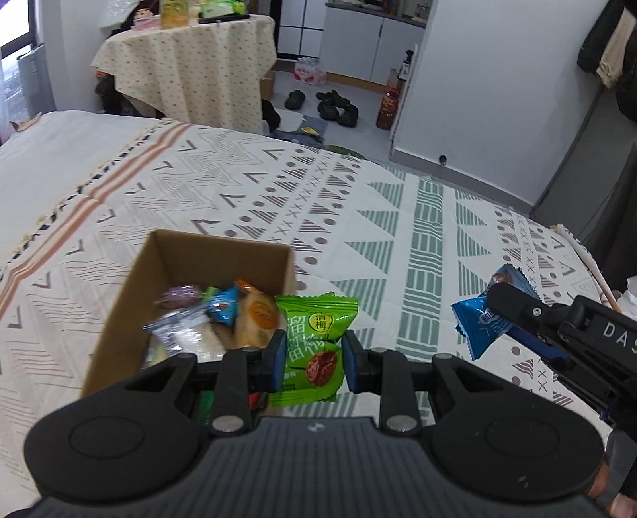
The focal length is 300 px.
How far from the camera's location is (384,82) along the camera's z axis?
216.1 centimetres

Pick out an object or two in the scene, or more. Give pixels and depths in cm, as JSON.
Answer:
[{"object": "patterned bedspread", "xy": [358, 207], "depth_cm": 49.4}, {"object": "white wall", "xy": [498, 88], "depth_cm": 101.5}, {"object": "brown cardboard box", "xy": [120, 315], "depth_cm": 21.9}, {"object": "green snack packet", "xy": [315, 351], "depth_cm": 13.9}, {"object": "dotted cloth", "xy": [191, 68], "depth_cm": 62.3}]

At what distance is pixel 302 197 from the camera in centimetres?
50.1

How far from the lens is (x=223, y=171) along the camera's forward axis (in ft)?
1.72

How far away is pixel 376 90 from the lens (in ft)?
7.22

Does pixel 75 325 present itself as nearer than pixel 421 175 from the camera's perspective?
Yes

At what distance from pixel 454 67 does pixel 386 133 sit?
2.274 feet

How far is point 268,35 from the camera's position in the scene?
0.72m

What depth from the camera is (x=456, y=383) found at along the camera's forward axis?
0.07 meters

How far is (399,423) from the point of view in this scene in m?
0.06

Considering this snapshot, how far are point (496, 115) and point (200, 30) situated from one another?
133.1cm

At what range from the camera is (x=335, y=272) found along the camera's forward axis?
394 millimetres

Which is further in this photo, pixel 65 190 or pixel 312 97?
pixel 312 97

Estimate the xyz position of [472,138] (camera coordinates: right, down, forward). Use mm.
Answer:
(808, -654, 1266)

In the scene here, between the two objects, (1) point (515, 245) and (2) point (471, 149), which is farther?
(2) point (471, 149)

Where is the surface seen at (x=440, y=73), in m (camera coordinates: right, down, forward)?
(0.593, -0.903, 1.089)

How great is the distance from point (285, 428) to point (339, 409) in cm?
24.6

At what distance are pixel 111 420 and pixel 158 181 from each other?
536mm
